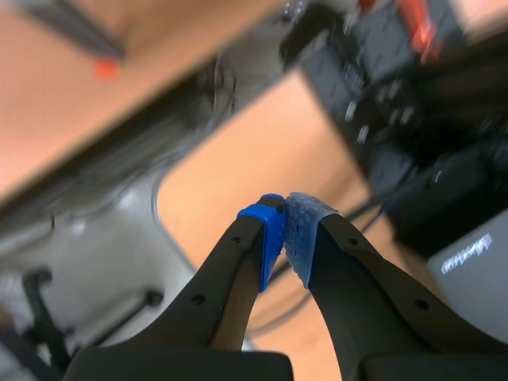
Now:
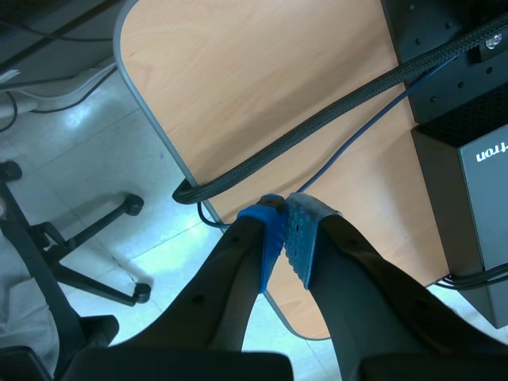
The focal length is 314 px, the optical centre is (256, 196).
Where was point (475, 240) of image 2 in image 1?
hidden
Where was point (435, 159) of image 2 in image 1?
[414, 264]
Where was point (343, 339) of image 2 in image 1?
on the gripper
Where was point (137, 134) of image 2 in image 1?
[157, 231]
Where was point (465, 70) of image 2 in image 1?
[424, 189]
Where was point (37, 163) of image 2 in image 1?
[67, 267]
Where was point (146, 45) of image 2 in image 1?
[175, 202]
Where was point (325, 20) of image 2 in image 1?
[307, 168]
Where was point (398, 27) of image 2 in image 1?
[364, 166]
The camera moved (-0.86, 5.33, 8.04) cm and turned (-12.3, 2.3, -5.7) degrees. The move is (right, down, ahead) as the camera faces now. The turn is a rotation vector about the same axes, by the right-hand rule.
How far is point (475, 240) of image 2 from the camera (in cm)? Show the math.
In image 1: hidden, so can't triangulate
Estimated depth ≈ 30.9 cm
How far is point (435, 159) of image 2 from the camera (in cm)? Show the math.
In image 1: (414, 264)
Lens distortion: small
Corrected for the turn = (414, 264) rotated by (12.3, -2.3, 5.7) degrees = (391, 209)
Disparity in y = 209 − 159 = 50 px
Pixels from centre = 209 − 196 = 13 px
Depth = (focal length × move down − pixels from centre × move ahead) / disparity = (314 × 5.33 − 13 × 8.04) / 50 = (1673.62 − 104.52) / 50 = 1569.1 / 50 = 31.4 cm
